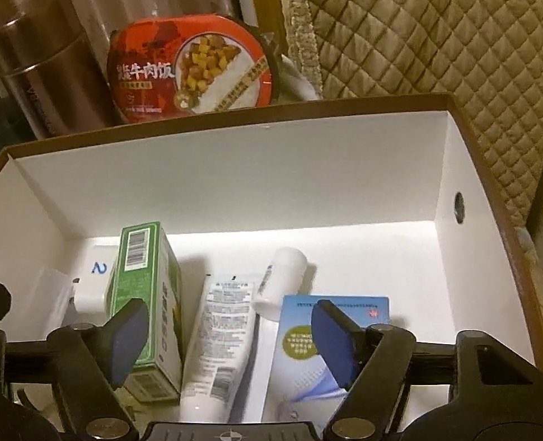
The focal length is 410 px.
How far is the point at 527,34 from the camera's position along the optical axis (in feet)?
1.450

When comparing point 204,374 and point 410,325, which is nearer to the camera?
point 204,374

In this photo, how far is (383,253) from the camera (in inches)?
12.16

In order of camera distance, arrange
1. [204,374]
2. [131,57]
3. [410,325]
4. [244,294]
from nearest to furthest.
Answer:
[204,374]
[410,325]
[244,294]
[131,57]

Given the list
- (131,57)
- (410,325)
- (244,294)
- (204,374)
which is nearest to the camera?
(204,374)

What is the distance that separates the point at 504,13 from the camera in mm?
430

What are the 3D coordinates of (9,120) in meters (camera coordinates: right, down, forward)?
(-0.328, -0.127, 0.447)

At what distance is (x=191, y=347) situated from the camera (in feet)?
0.866

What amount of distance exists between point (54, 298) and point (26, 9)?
0.300 meters

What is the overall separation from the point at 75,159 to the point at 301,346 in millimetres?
213

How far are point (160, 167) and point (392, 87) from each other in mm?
315

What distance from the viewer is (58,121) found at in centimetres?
41.3

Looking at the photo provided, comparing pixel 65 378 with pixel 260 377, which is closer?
pixel 65 378

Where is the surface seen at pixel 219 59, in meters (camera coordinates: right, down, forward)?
(-0.049, -0.156, 0.386)

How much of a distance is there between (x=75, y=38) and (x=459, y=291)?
422 mm

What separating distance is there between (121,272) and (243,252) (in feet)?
0.339

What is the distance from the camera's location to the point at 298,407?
20.3cm

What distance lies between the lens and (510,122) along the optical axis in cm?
52.9

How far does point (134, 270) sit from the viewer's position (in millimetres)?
258

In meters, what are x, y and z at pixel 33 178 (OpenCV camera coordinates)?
(-0.198, -0.035, 0.311)

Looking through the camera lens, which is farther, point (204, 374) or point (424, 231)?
point (424, 231)

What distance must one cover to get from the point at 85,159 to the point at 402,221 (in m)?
0.248

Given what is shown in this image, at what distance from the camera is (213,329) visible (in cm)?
27.5
